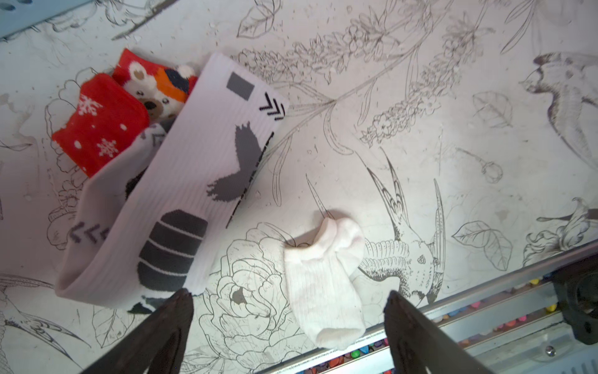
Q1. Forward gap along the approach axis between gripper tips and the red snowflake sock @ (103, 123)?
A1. 11.6 centimetres

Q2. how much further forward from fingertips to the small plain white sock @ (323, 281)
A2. 7.0 centimetres

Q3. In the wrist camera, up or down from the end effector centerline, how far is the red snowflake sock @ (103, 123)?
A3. 5.1 centimetres up

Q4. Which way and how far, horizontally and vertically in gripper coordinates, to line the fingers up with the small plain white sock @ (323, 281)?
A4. 3.2 centimetres right, 7.2 centimetres down

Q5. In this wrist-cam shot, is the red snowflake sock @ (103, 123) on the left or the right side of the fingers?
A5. Left

